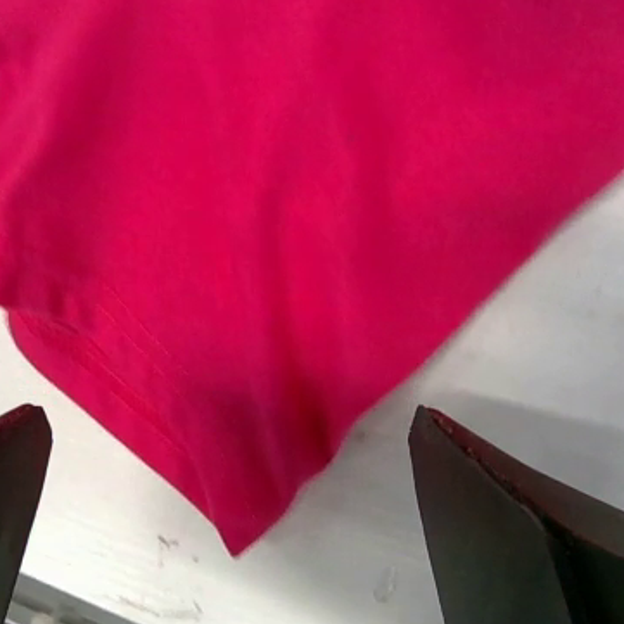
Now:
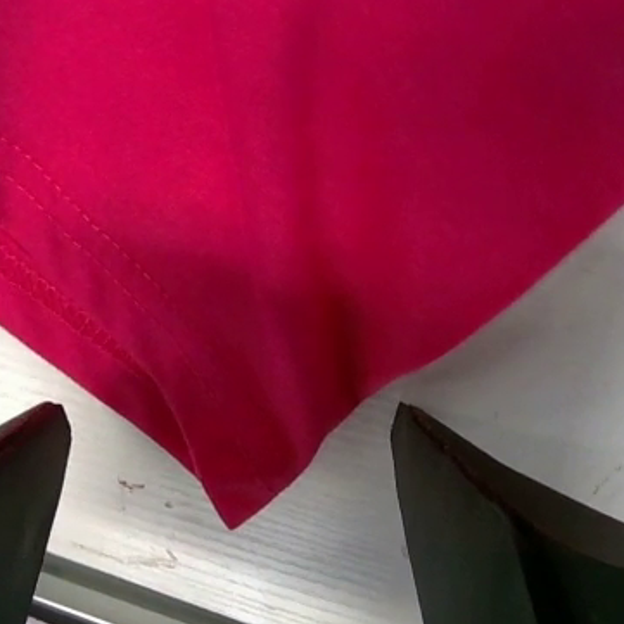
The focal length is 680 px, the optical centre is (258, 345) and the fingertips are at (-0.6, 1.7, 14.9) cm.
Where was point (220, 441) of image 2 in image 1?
[228, 488]
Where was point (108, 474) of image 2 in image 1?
[150, 531]
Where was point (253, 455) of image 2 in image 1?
[248, 494]
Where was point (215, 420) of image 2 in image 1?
[225, 472]
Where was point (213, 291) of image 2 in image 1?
[222, 379]
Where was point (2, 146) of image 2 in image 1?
[94, 282]
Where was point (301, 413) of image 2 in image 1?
[281, 458]
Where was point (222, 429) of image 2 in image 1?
[229, 478]
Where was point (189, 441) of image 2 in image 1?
[206, 490]
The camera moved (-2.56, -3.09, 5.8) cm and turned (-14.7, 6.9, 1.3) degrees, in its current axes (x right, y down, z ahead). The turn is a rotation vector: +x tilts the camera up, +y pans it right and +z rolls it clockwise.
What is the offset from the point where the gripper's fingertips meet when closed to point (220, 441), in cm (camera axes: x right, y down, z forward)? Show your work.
Match in image 1: (228, 488)
Lens distortion: small
Corrected for the turn = (228, 488) rotated by (14.7, -6.9, -1.3) degrees = (147, 313)
Parallax in y = 313 - 441 = -128 px
Pixels from centre = 313 - 345 = -32 px
Depth = (focal length · move down - pixels from centre · move ahead) / parallax = (680 · (-3.09) - (-32) · 5.8) / (-128) = (-2101.2 - (-185.6)) / (-128) = -1915.6 / (-128) = 15.0 cm
Right of the camera = (x - centre x) · depth / focal length = (220 - 258) · 15.0 / 680 = -0.8 cm
Down from the camera = (y - centre y) · depth / focal length = (441 - 345) · 15.0 / 680 = 2.1 cm
Offset = (right, down, depth) - fingertips = (-0.8, 2.1, 15.0) - (-0.6, 1.7, 14.9) = (-0.2, 0.4, 0.1) cm
Between the fingers? yes
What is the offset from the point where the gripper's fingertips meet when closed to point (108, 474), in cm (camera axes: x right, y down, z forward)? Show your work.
Match in image 1: (150, 531)
Lens distortion: small
Corrected for the turn = (150, 531) rotated by (14.7, -6.9, -1.3) degrees = (71, 358)
Parallax in y = 358 - 474 = -116 px
Pixels from centre = 358 - 345 = 13 px
Depth = (focal length · move down - pixels from centre · move ahead) / parallax = (680 · (-3.09) - 13 · 5.8) / (-116) = (-2101.2 - 75.4) / (-116) = -2176.6 / (-116) = 18.8 cm
Right of the camera = (x - centre x) · depth / focal length = (108 - 258) · 18.8 / 680 = -4.1 cm
Down from the camera = (y - centre y) · depth / focal length = (474 - 345) · 18.8 / 680 = 3.6 cm
Offset = (right, down, depth) - fingertips = (-4.1, 3.6, 18.8) - (-0.6, 1.7, 14.9) = (-3.5, 1.9, 3.9) cm
Between the fingers? no
